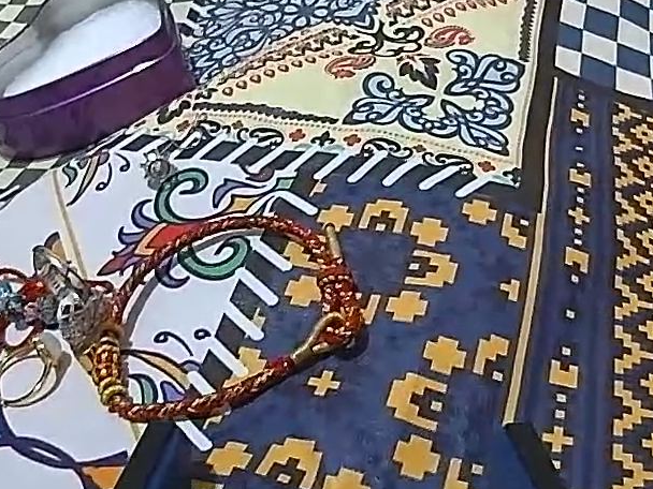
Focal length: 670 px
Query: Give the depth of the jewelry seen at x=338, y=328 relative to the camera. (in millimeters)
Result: Roughly 148 millimeters.
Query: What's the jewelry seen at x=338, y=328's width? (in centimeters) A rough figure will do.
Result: Something like 7 centimeters.
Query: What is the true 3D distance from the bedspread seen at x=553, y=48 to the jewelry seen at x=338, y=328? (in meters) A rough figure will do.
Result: My estimate is 0.15 meters.
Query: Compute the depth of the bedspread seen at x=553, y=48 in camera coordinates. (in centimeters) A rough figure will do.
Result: That's 23 centimeters.
